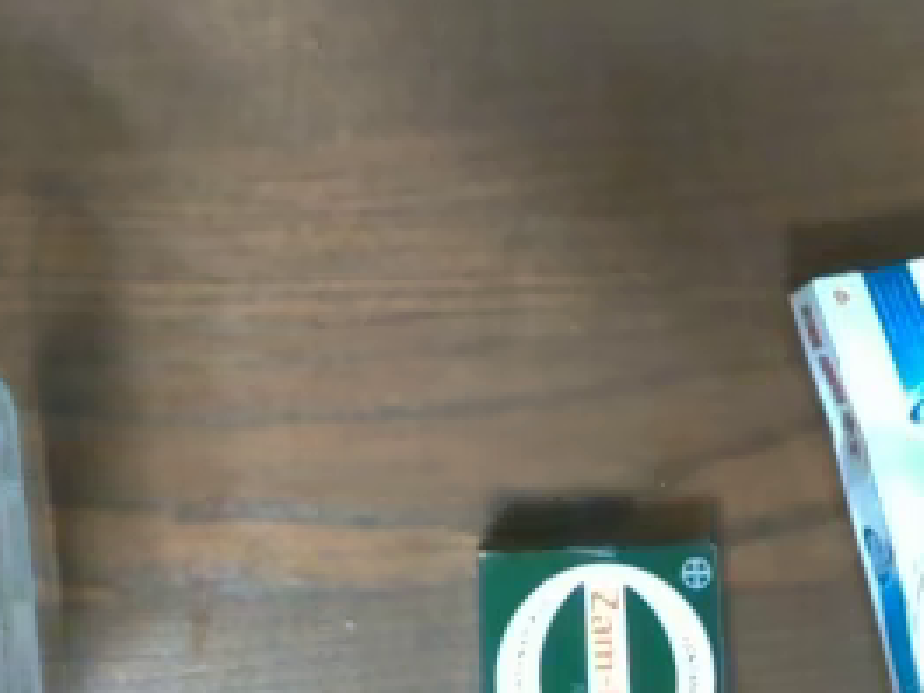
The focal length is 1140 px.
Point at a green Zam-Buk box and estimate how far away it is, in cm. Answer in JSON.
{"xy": [600, 614], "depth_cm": 29.0}
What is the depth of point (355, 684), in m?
0.30
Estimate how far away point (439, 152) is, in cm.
34.8
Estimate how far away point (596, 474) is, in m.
0.33
